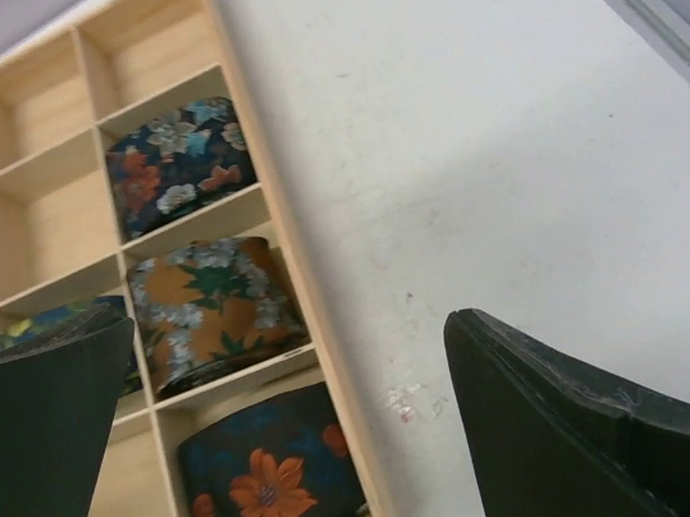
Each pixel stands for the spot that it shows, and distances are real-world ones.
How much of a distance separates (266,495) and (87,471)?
0.178m

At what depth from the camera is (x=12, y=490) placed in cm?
8.6

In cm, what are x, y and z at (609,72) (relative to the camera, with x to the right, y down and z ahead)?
(17.3, -12.2, 37.6)

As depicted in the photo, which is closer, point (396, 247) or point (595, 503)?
point (595, 503)

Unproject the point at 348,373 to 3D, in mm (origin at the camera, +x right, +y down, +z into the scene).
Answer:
(2, 72, 355)

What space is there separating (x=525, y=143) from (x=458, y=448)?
0.198 metres

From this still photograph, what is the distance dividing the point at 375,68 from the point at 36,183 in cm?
28.9

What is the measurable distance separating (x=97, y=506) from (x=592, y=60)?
1.461ft

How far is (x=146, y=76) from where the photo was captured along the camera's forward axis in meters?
0.461

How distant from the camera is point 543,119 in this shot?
0.377 m

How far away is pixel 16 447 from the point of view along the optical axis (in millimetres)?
87

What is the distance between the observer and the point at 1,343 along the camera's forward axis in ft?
1.096

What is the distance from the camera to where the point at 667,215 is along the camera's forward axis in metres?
0.342

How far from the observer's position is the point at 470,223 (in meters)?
0.367

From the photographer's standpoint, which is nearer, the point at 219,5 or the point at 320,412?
the point at 320,412

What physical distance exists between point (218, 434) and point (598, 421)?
0.826ft

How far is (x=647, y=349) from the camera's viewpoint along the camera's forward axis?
1.061 ft

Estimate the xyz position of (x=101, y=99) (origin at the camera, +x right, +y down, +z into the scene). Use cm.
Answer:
(-19.5, -12.8, 42.6)

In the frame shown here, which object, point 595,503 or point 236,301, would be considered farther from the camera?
point 236,301

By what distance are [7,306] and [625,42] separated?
0.461m

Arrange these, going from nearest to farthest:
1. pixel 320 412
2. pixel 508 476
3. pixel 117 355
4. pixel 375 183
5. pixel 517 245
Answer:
pixel 508 476 → pixel 117 355 → pixel 320 412 → pixel 517 245 → pixel 375 183

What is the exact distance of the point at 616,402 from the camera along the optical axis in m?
0.085

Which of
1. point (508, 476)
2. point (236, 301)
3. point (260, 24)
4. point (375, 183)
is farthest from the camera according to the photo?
point (260, 24)
